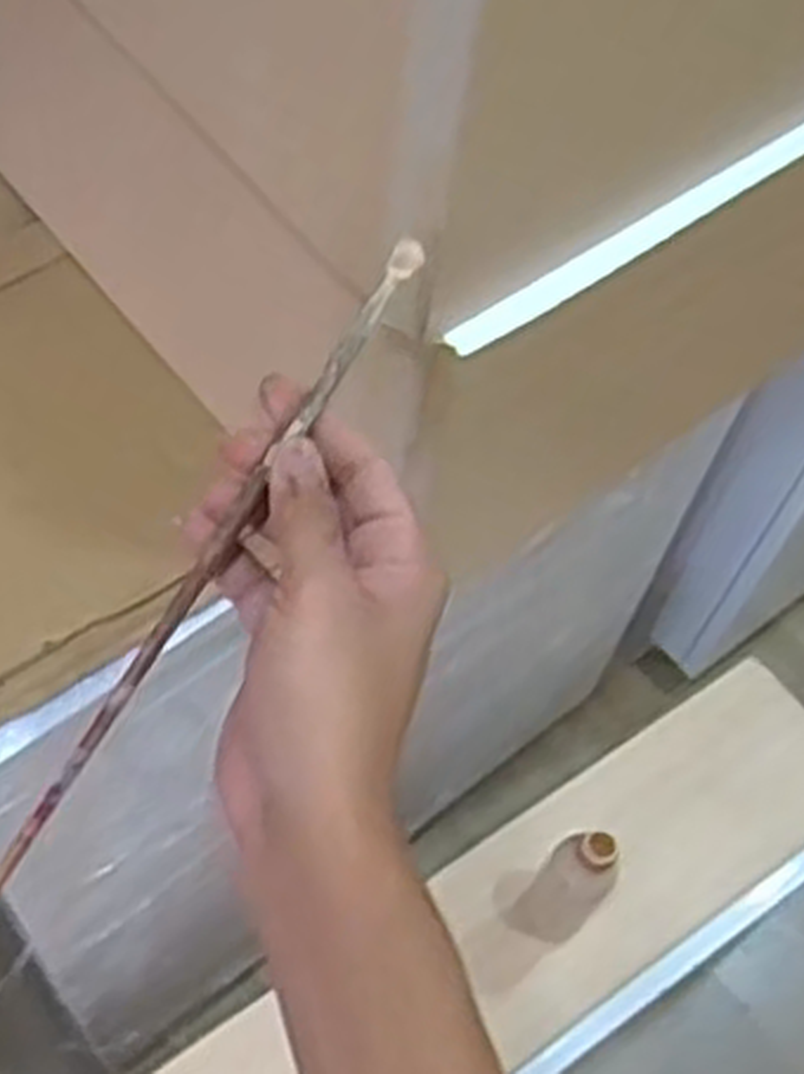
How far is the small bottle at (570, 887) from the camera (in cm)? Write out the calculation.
Edge pixels: (609, 833), (532, 936)
True span ≈ 10.5 cm
Apparent span = √((609 − 532)² + (936 − 833)²) = 129 px
Focal length ≈ 1320 px
Distance = focal length × true span / apparent span = 1320 × 10.5 / 129 = 107.4 cm
